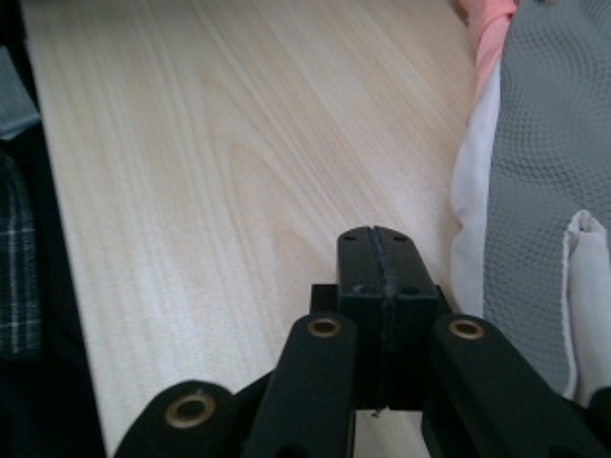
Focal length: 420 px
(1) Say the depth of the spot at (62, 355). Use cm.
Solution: 22.4cm, roughly.
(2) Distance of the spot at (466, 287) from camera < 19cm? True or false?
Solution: True.
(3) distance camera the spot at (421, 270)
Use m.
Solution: Depth: 0.080m.
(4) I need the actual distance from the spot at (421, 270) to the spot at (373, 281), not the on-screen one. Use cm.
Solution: approx 1.1cm
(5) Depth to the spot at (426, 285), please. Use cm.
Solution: It's roughly 7.5cm from the lens.
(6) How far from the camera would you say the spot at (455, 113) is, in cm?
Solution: Looks like 14.9cm.
